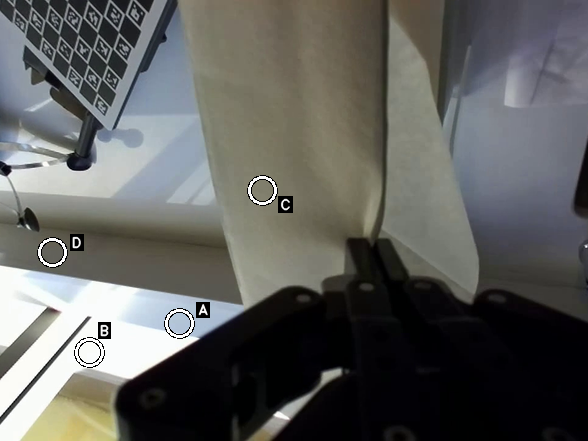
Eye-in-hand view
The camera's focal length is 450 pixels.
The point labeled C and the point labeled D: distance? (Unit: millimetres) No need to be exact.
Close to 708 millimeters.

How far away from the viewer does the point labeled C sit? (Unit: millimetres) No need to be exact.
Its depth is about 181 millimeters.

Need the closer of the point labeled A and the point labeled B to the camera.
The nearer one is the point labeled A.

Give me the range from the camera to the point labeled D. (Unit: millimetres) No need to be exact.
It's roughly 762 millimeters from the lens.

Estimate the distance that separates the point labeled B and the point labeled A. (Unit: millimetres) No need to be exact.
I'd say 304 millimeters.

